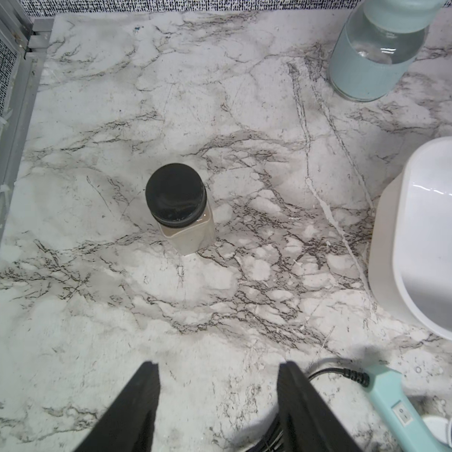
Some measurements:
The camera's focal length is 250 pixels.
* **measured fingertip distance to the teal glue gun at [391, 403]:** 0.21 meters
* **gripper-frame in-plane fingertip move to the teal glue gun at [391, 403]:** right: 0.15 meters; down: 0.13 meters
